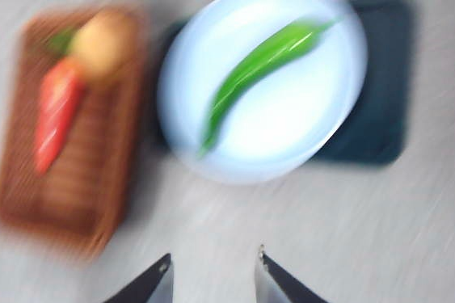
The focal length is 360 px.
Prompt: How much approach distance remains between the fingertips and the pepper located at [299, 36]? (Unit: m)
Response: 0.255 m more.

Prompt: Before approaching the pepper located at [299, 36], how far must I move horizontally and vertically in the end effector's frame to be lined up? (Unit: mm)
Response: The gripper should go 76 mm right and 84 mm up.

